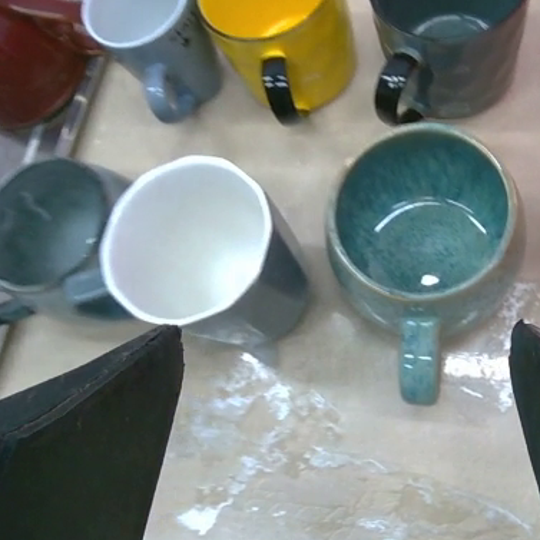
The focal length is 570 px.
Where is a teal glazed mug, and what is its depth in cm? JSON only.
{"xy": [426, 228], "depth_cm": 34.6}
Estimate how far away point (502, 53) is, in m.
0.31
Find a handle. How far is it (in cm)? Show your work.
Pixel: (418, 368)
Edges: (419, 320), (419, 404)
Apparent size = 404 − 320 = 84 px
Actual size ≈ 4.0 cm
Distance from the camera = focal length × actual size / apparent size = 570 × 4.0 / 84 = 27.1 cm
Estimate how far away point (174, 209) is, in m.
0.28
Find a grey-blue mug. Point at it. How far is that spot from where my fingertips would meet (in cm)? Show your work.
Where the fingertips would meet: pixel (344, 337), depth ≈ 14.9 cm
Grey-blue mug: pixel (139, 9), depth ≈ 35.8 cm
Forward = object depth − fingertip depth = 35.8 − 14.9 = 20.9 cm
Right of the fingertips ≈ -13.3 cm
Down from the fingertips ≈ -18.5 cm
Straight-line distance = √(forward² + right² + down²) = √(20.9² + (-13.3)² + (-18.5)²) = 30.9 cm
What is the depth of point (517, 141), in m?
0.36
